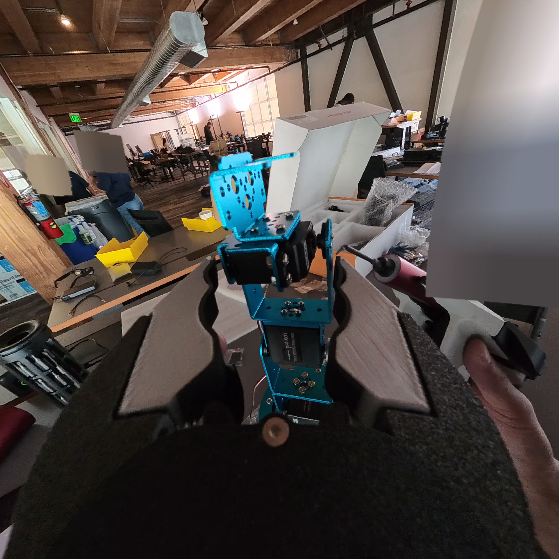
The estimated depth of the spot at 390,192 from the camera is 65.7 centimetres.
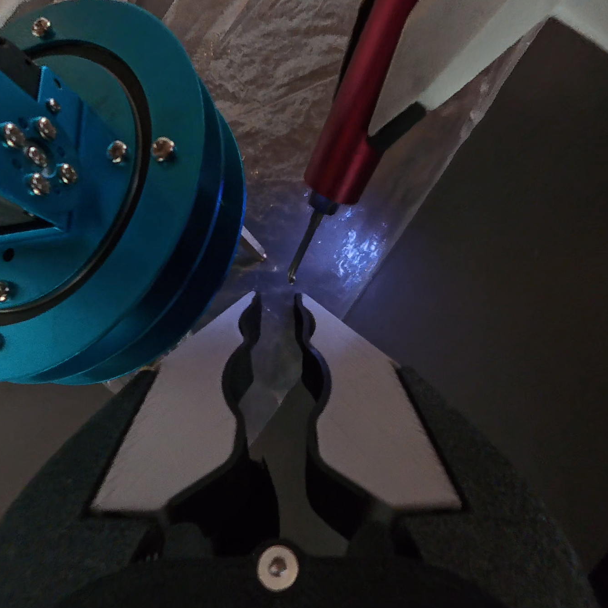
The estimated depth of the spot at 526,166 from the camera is 15.0 centimetres.
